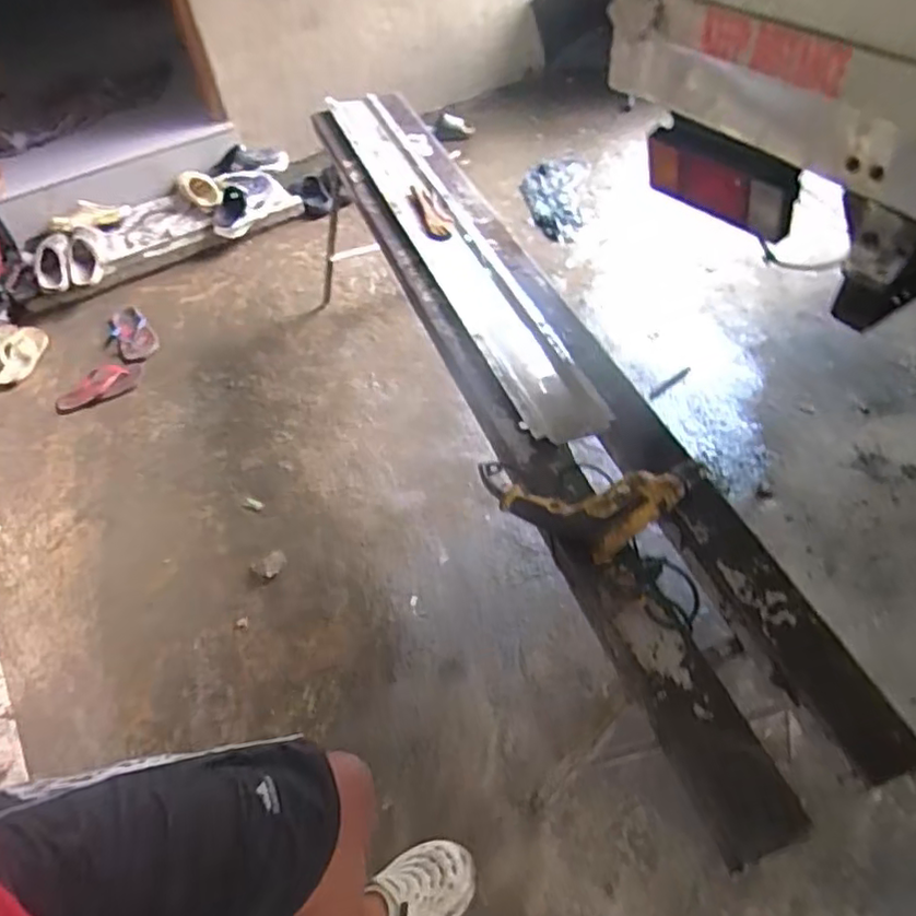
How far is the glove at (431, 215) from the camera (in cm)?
167.2
